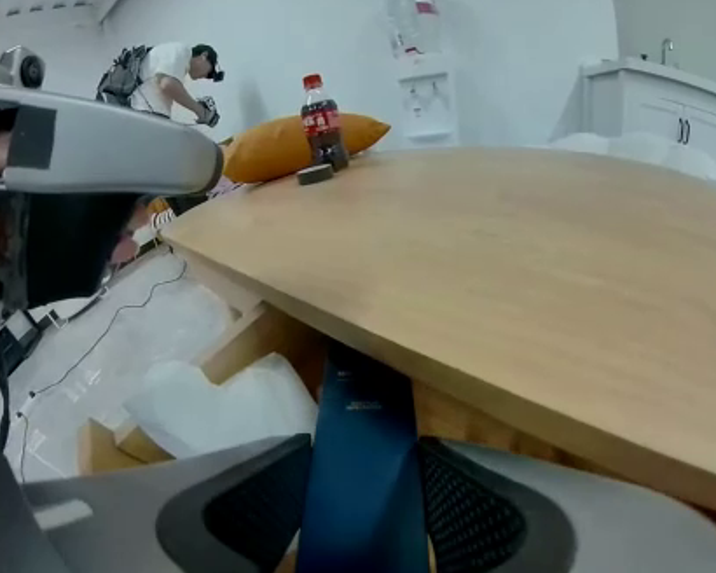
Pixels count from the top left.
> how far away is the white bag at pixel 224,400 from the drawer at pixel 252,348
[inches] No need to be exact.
2 inches
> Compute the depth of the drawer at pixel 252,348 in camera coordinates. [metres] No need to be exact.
0.18 metres
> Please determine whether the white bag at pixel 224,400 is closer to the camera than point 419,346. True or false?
false
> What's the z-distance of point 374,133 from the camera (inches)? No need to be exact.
21 inches
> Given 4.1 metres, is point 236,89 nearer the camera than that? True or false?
true
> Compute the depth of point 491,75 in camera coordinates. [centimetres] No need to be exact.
117 centimetres
